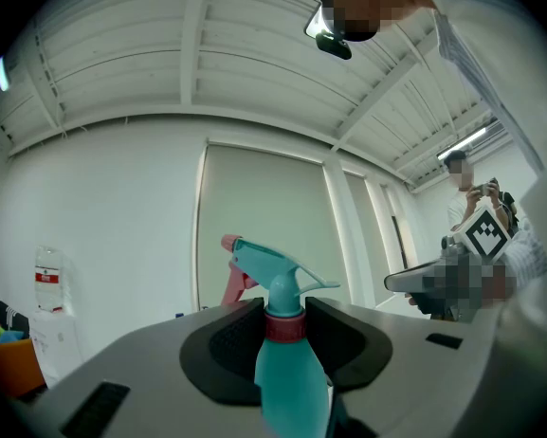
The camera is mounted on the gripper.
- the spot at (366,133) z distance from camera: 1.77 meters
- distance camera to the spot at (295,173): 1.75 meters
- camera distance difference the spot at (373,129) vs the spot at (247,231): 0.41 meters
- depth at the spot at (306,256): 1.39 meters
